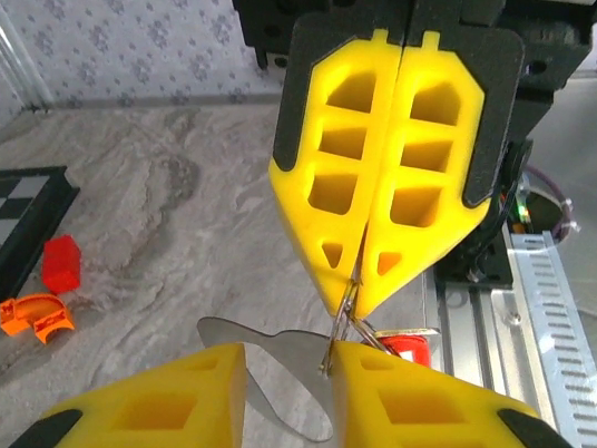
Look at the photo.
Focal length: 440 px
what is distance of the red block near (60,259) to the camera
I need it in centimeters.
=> 48.1
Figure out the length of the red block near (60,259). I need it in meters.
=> 0.065
